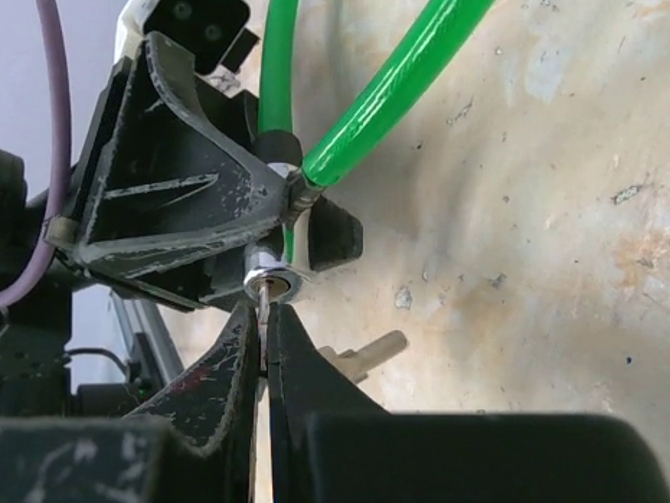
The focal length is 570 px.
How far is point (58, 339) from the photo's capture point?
296 mm

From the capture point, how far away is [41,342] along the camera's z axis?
0.959ft

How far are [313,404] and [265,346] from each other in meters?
0.034

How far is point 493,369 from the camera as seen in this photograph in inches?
6.41

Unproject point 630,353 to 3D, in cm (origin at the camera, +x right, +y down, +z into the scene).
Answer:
(6.4, 2.2, 12.9)

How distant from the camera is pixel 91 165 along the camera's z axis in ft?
0.684

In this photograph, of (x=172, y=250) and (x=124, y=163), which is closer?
(x=172, y=250)

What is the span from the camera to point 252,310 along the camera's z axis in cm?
13.4

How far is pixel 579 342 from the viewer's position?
140 mm

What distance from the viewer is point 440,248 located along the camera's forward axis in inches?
7.24

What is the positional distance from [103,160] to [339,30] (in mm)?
118

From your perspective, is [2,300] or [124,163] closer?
[124,163]

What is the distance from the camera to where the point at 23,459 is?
0.102ft

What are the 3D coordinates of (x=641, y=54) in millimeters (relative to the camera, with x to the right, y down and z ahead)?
(68, -44, 129)

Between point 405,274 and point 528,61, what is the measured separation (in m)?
0.078

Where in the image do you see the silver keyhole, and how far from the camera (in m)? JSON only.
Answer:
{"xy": [275, 274], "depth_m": 0.163}

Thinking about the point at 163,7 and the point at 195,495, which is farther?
the point at 163,7

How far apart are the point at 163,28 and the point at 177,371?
0.959 ft

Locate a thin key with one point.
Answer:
(264, 300)
